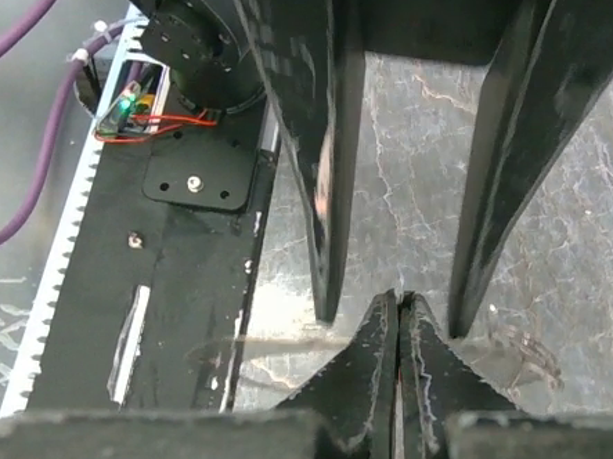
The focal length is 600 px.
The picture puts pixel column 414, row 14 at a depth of 0.144 meters.
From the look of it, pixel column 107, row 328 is 0.393 meters from the camera.
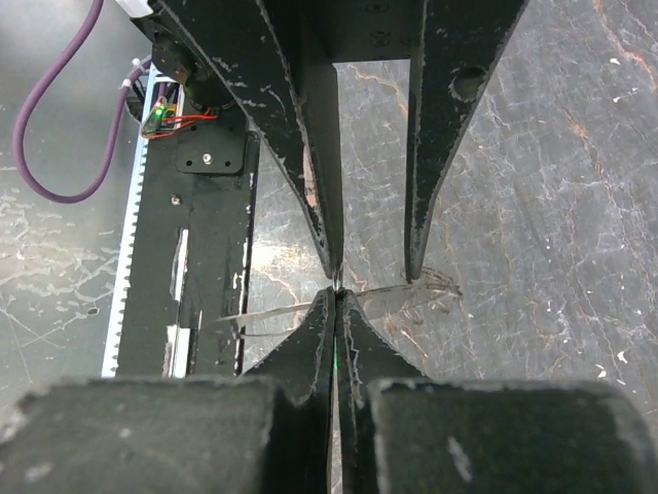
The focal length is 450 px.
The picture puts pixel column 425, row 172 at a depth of 0.124 meters.
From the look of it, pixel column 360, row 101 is 0.475 meters from the camera.
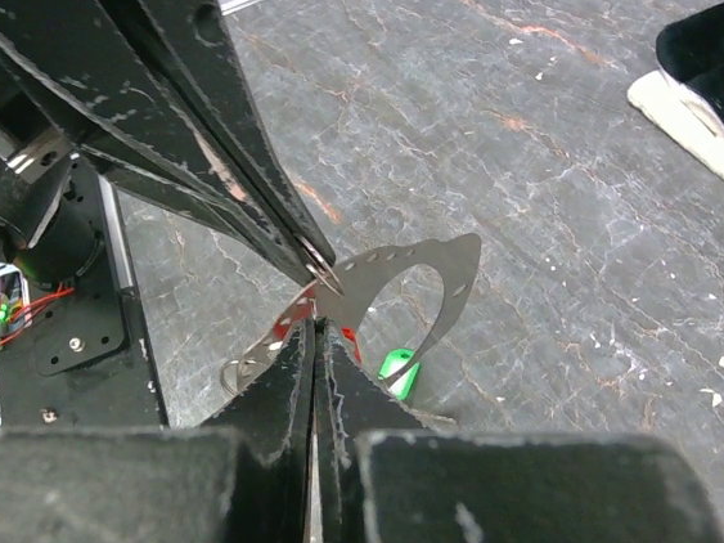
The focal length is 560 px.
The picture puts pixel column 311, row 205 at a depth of 0.446 meters.
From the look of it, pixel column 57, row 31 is 0.102 meters from the camera.
